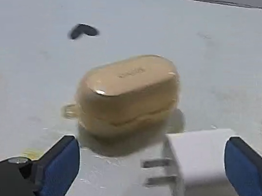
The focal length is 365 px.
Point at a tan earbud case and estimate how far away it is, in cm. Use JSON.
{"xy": [127, 96], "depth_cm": 21.6}
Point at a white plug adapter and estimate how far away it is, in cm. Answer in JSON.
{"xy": [202, 169], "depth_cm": 18.0}
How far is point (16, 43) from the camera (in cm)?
30.8
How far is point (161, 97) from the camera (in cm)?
23.1
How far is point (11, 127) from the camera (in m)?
0.224
